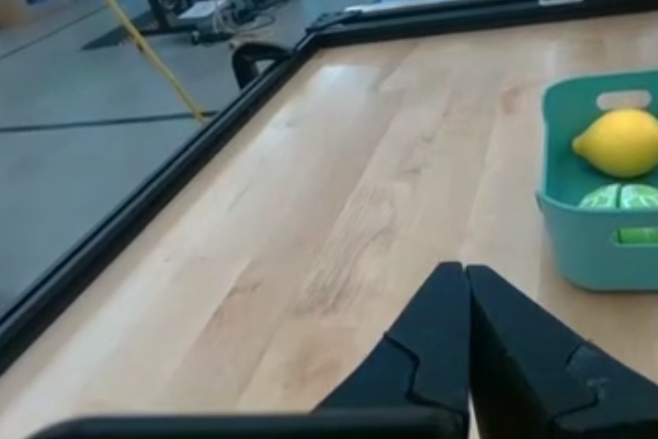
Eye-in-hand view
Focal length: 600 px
Looking at the yellow lemon at column 625, row 141, how wide is it?
(A) 4.5 centimeters (B) 3.1 centimeters
=> A
Checking: how far is the yellow lemon at column 625, row 141 from my camera right now?
(A) 36.0 centimeters (B) 65.5 centimeters
=> A
